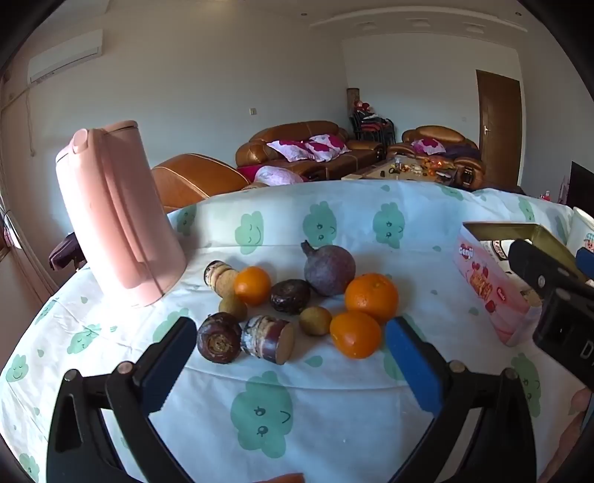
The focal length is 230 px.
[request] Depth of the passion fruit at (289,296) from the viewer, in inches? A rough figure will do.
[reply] 8 in.
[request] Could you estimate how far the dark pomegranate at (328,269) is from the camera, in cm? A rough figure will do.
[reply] 19 cm.
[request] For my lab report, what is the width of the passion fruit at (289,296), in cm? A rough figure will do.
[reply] 4 cm.
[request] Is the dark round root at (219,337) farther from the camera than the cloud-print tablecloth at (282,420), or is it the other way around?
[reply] The dark round root.
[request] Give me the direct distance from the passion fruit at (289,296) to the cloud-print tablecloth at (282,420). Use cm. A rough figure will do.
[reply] 10 cm.
